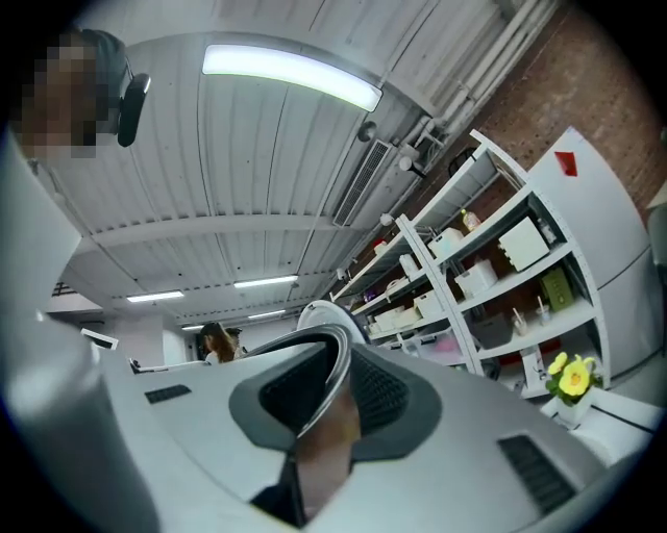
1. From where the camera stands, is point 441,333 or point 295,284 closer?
point 441,333
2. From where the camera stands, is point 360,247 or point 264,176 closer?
point 264,176
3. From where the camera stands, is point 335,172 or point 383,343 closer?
point 335,172
